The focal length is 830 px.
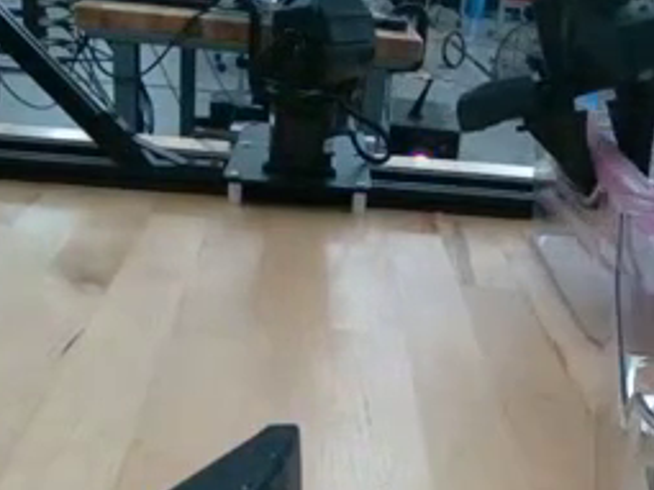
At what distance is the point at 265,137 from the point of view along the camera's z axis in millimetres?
824

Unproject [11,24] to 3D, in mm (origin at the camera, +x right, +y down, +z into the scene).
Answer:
(-244, -170, 695)

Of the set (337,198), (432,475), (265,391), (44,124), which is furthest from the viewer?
(44,124)

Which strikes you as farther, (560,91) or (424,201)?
(424,201)

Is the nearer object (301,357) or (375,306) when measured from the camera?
(301,357)

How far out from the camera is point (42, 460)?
37.3 cm

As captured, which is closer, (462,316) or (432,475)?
(432,475)

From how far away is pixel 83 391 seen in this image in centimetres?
42.8

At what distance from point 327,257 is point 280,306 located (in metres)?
0.094

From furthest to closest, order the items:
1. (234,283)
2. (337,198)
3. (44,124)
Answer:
(44,124) → (337,198) → (234,283)

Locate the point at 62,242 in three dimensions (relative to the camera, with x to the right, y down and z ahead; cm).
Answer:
(-18.6, 0.0, 61.7)

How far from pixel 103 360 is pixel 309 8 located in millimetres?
350

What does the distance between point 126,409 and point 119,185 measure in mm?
359

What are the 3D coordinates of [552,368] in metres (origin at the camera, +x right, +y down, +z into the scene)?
(0.136, 0.074, 0.483)

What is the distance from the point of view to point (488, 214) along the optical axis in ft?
2.458

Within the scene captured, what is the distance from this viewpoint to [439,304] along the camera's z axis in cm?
56.2

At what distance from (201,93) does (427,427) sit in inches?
110.90

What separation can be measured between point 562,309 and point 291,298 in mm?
188

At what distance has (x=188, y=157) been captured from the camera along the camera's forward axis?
2.576 feet

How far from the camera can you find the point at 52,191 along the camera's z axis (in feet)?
2.361

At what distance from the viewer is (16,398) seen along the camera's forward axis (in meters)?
0.419

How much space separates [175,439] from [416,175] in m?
0.440

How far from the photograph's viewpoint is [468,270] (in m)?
0.622
